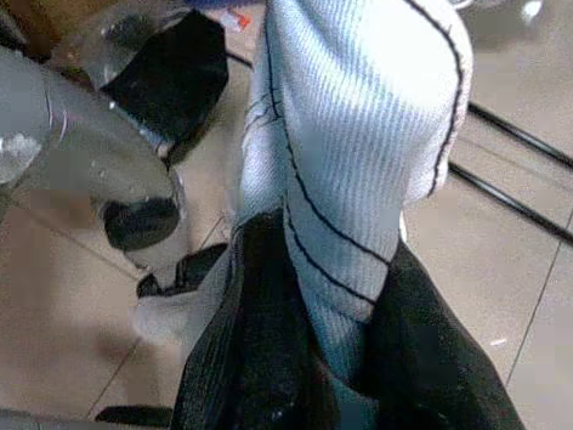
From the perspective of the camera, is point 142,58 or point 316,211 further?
point 142,58

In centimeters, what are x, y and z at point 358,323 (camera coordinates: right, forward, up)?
(0.9, 6.4, -1.4)

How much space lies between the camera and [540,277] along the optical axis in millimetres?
836

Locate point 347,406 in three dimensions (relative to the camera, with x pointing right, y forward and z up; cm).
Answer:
(0.8, 6.1, -2.4)

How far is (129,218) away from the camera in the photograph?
52.2 cm

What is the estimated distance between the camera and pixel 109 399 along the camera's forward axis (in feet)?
2.62

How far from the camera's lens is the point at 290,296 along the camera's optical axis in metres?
0.06

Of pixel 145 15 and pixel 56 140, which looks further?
pixel 145 15

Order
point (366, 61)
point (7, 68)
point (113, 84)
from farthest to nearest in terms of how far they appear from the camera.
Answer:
point (113, 84)
point (7, 68)
point (366, 61)

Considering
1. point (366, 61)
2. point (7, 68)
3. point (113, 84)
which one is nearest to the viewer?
point (366, 61)

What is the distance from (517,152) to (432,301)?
0.96 meters

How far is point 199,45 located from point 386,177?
932mm

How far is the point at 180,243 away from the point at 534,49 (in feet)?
2.74

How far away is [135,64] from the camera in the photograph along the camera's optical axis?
0.86 m

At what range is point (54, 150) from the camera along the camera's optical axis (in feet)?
1.27

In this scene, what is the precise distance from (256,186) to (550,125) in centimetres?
99.9

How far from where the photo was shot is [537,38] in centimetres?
100.3

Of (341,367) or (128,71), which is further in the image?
(128,71)

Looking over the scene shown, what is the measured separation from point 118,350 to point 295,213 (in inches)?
33.14

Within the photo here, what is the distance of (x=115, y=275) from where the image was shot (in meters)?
0.88

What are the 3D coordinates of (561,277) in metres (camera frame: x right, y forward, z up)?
(0.470, 0.834, -0.107)

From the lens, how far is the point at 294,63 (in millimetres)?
66

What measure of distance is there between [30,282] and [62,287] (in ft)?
0.20
